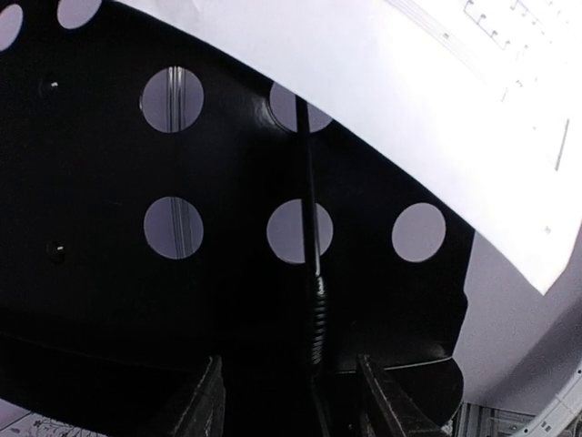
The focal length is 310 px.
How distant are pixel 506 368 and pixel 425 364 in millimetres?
542

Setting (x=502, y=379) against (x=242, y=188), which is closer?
(x=242, y=188)

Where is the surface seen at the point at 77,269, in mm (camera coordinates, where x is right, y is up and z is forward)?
(-83, -22, 101)

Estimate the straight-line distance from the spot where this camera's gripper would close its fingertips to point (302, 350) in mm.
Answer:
18

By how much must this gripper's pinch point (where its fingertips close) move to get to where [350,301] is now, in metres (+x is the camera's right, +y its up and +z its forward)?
(0.022, 0.020, 0.013)

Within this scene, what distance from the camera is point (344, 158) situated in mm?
97

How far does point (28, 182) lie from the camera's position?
0.094m

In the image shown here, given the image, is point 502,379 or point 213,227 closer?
point 213,227

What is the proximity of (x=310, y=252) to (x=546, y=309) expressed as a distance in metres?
0.542

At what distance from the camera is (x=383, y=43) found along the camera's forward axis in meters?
0.084

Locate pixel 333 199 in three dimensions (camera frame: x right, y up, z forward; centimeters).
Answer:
(1.4, 0.5, 9.9)

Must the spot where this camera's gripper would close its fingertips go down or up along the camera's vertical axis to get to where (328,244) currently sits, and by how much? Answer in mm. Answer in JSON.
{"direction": "up", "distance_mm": 42}

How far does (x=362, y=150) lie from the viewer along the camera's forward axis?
97 mm

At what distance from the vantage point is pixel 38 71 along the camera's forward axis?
82 mm

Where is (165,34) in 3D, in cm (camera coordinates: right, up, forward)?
(-4.1, 5.9, 8.5)

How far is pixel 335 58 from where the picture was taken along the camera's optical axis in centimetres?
8.5

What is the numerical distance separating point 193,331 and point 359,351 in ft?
0.213

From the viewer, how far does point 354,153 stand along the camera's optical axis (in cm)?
9.7

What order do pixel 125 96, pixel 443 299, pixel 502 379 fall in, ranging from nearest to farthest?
1. pixel 125 96
2. pixel 443 299
3. pixel 502 379

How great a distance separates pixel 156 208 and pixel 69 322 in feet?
0.232

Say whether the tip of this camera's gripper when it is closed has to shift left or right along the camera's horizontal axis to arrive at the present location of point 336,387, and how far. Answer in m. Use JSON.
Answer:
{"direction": "right", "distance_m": 0.019}

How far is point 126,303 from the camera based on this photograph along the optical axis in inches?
4.08

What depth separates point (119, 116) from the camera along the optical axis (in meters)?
0.090

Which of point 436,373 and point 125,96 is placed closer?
point 125,96

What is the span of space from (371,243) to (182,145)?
0.071 meters

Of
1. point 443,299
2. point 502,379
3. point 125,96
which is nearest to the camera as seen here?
point 125,96

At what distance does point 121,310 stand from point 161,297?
2.0 centimetres
